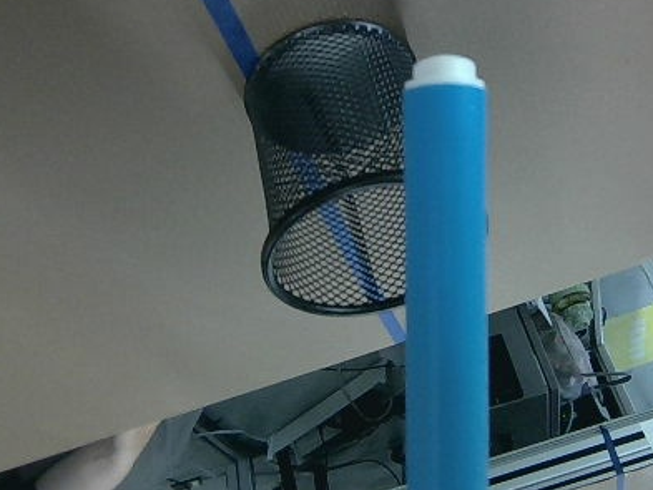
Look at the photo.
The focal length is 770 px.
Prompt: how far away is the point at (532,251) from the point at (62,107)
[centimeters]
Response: Looks like 30.8 centimeters.

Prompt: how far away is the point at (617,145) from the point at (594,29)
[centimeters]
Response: Looks like 9.8 centimeters.

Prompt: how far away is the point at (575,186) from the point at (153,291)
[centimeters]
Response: Looks like 26.1 centimeters.

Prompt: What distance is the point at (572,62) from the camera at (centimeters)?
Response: 37.3 centimeters from the camera.

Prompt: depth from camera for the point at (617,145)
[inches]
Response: 17.1 inches from the camera.

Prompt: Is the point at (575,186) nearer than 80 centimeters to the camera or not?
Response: yep

